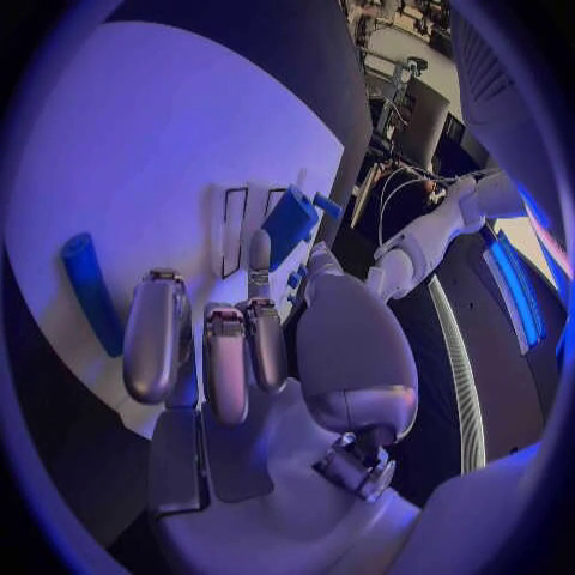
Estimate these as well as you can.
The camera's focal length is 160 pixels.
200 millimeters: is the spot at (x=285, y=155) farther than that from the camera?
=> nope
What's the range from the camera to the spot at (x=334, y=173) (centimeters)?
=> around 25.9 centimeters
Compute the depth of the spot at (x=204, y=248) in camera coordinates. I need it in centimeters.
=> around 10.5 centimeters
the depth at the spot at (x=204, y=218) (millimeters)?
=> around 94 millimeters
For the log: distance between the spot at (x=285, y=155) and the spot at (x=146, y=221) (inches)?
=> around 4.7 inches
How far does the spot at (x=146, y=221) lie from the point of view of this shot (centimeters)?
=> around 6.2 centimeters
